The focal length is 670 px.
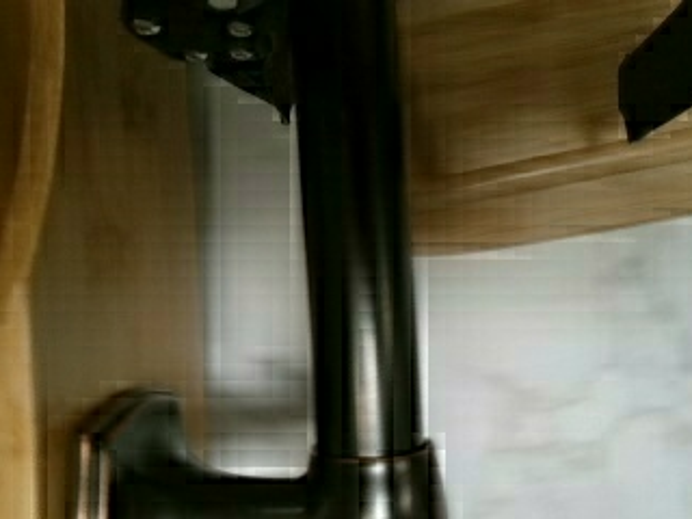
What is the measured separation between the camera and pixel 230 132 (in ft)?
0.721

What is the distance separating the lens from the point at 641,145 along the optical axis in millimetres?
196

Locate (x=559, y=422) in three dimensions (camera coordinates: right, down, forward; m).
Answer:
(0.066, 0.051, 0.210)

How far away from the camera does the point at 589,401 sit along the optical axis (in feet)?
0.687

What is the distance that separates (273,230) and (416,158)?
0.053m

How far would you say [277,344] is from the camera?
21.8 cm

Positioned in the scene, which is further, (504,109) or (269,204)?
(269,204)

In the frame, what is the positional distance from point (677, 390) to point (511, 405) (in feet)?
0.163

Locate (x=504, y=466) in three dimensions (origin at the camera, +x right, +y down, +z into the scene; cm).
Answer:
(4.9, 6.4, 21.1)

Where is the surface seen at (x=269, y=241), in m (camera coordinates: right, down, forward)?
(-0.025, -0.006, 0.218)

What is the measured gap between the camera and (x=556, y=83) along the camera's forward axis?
197 mm

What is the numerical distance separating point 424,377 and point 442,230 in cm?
4.8

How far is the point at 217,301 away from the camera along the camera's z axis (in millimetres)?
219

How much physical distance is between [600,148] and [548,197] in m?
0.020

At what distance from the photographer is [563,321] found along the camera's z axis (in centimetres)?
21.0

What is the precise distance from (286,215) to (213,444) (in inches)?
3.10

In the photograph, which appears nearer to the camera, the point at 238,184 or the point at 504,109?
the point at 504,109

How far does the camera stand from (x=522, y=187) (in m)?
0.200

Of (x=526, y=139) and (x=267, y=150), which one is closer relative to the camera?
(x=526, y=139)

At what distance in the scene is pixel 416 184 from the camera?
0.199 meters

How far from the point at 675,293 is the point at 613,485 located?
0.062 metres
